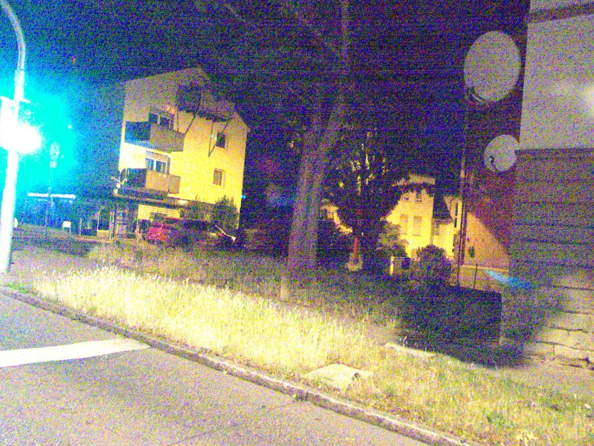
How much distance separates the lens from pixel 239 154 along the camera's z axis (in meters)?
38.6

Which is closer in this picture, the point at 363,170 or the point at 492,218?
the point at 492,218

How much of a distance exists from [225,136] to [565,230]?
32815mm

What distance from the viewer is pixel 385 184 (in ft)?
70.7

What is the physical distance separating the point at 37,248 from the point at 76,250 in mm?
977

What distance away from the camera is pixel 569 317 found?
6478mm

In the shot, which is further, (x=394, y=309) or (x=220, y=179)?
(x=220, y=179)

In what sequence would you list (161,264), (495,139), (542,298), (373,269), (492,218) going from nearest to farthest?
(542,298), (495,139), (161,264), (373,269), (492,218)

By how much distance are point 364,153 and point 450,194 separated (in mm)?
24210

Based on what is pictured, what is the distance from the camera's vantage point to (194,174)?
115 feet

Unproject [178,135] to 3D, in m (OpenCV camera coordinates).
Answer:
(-7.48, -5.39, 32.33)

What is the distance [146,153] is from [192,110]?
409 centimetres

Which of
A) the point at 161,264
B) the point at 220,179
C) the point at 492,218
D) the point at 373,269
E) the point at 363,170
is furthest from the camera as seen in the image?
the point at 220,179

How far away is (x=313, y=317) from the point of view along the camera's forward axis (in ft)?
27.0

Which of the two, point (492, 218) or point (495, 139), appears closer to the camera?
point (495, 139)

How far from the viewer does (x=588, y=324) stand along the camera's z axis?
634 cm

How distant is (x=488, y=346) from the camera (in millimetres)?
7161

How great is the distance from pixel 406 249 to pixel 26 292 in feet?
118

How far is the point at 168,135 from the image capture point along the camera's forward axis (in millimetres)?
31475

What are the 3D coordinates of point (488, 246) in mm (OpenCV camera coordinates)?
(8188, 958, 20302)

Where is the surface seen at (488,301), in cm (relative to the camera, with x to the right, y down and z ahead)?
(544, 214, 1349)

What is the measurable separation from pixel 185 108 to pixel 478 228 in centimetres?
2102

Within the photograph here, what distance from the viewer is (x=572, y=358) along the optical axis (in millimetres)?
6437
